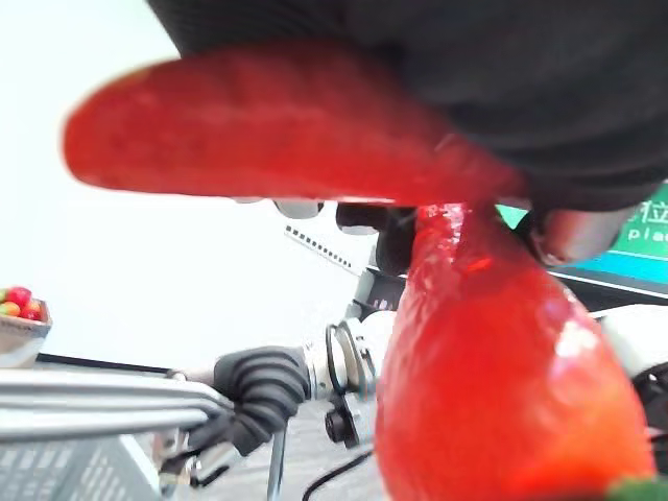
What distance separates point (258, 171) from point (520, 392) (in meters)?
0.06

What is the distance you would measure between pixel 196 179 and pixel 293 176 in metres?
0.02

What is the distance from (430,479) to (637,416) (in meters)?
0.04

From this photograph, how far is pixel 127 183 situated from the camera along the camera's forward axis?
2.43 inches

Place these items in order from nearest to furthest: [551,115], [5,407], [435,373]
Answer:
[551,115] → [435,373] → [5,407]

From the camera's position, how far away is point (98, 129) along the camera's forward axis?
0.05 metres

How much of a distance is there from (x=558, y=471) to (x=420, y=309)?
5.4 cm

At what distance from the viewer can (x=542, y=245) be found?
93mm

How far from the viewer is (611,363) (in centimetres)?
6.1

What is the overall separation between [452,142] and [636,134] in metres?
0.03

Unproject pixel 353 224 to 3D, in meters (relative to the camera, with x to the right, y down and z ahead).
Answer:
(0.005, -0.016, 0.147)

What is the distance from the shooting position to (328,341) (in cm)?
30.0

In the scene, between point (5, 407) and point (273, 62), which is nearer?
point (273, 62)

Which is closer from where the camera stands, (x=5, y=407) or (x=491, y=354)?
(x=491, y=354)

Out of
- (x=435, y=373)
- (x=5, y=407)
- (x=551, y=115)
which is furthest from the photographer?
(x=5, y=407)

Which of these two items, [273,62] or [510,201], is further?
[510,201]

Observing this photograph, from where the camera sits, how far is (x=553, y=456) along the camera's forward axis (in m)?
0.08

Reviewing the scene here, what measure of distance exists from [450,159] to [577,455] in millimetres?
82

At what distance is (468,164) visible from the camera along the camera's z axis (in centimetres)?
6.5

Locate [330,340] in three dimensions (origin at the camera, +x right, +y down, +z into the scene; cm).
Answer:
(-1.2, 7.7, 30.1)

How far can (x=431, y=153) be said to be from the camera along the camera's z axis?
0.06m

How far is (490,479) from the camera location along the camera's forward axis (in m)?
0.06

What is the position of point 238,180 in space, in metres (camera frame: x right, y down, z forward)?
(-0.020, -0.015, 0.061)
